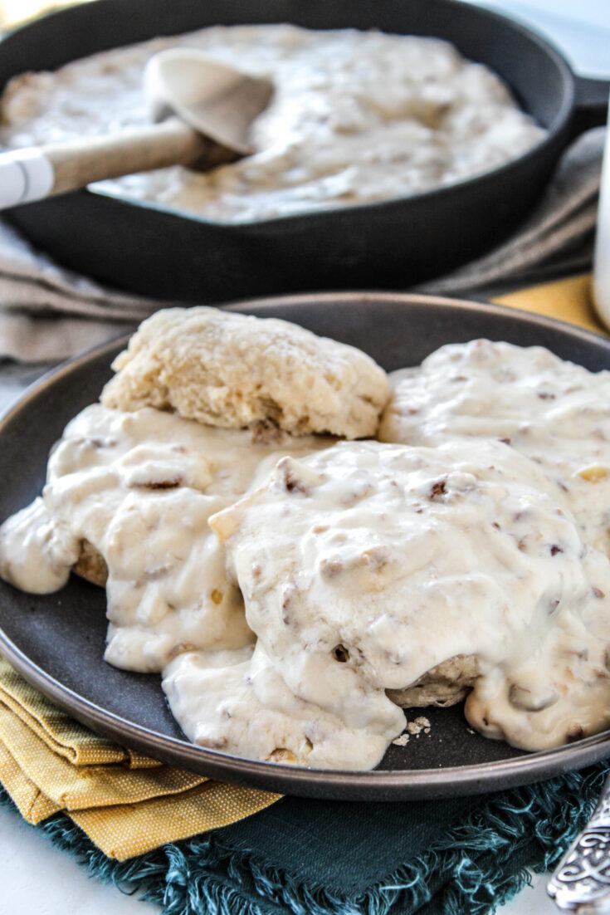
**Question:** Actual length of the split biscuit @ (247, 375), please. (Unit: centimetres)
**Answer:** 7.5 centimetres, roughly.

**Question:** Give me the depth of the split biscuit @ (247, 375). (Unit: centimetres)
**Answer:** Looks like 40.4 centimetres.

